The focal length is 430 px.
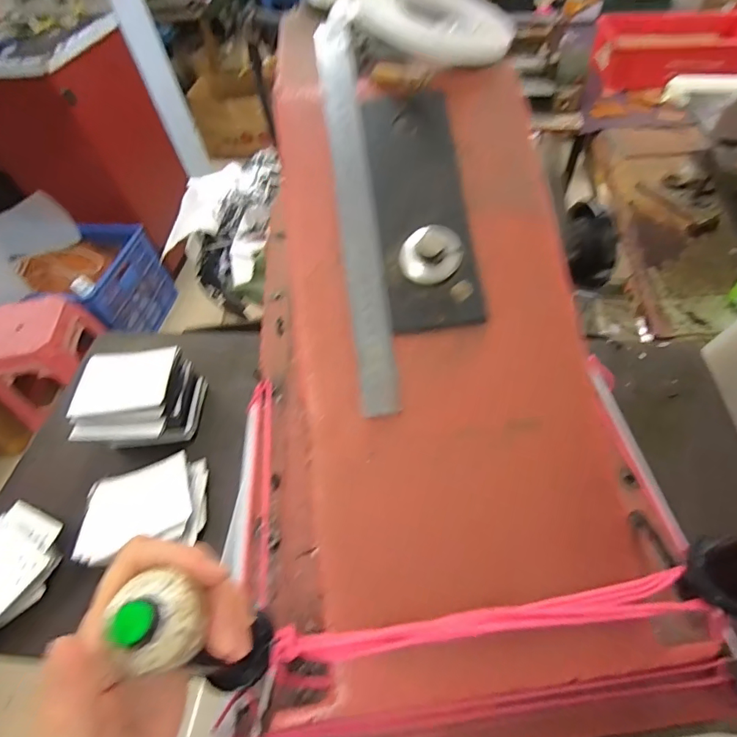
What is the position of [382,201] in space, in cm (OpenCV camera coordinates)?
(1.1, -12.8, 32.9)

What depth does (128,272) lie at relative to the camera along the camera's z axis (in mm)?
1877

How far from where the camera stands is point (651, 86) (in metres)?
1.466

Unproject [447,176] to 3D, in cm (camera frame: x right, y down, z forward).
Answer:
(6.2, -15.1, 33.5)

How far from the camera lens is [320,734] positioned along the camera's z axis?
0.976ft

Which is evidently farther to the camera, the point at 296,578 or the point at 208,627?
the point at 296,578

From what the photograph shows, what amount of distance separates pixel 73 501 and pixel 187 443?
0.159 m

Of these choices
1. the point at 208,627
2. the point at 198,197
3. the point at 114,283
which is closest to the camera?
the point at 208,627

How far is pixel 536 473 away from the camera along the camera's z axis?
293 mm

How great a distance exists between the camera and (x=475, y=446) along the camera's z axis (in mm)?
300

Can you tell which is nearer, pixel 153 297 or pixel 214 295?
pixel 214 295

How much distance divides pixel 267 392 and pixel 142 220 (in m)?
1.965

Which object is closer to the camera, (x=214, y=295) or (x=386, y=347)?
(x=386, y=347)

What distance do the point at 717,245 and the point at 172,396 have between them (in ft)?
4.056

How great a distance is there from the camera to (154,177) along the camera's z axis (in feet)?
6.405

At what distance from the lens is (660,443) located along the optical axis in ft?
1.636

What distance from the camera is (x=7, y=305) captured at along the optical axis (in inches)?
60.03

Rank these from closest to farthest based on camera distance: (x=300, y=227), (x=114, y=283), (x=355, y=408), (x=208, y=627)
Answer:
1. (x=208, y=627)
2. (x=355, y=408)
3. (x=300, y=227)
4. (x=114, y=283)

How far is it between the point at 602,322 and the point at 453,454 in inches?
71.78

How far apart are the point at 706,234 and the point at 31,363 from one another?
2.067 meters

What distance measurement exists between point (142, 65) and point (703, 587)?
2.411 metres

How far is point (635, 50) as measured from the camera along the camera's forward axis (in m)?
1.453

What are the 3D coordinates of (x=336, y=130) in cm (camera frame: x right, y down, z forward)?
(-2.5, -18.9, 33.9)
